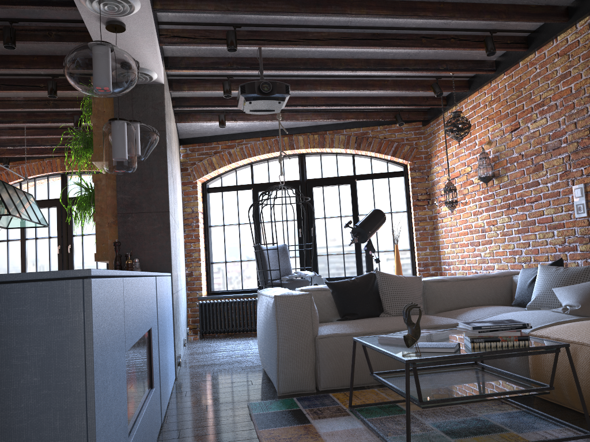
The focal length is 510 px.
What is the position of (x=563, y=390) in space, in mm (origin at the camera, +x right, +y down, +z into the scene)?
(1378, 853, 2619)

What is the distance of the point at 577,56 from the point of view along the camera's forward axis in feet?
13.1

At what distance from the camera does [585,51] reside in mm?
3911

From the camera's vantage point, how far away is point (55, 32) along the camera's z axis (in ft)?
12.5

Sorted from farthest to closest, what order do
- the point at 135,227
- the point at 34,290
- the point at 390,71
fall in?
the point at 390,71 > the point at 135,227 > the point at 34,290

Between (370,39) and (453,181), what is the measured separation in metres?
2.41

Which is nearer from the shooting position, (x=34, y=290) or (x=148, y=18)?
(x=34, y=290)

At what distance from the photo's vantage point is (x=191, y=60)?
4485mm

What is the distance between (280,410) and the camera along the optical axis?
9.62 ft

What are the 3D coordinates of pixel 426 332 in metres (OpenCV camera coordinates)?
(0.68, 0.56, 2.65)

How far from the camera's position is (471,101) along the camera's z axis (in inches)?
219

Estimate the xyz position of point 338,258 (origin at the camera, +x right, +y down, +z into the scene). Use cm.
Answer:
(379, 300, 4449)

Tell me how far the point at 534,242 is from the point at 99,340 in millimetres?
4270

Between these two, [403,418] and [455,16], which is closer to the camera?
[403,418]

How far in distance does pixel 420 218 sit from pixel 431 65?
90.7 inches

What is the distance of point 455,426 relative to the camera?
245 cm

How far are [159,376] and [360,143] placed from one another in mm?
4739

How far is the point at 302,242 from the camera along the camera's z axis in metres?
7.09

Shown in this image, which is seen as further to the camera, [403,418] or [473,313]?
[473,313]

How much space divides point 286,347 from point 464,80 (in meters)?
3.73

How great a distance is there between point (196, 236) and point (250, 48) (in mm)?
3280

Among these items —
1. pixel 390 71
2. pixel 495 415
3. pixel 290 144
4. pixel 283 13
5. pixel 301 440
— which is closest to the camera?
pixel 301 440

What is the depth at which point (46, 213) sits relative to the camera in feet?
134
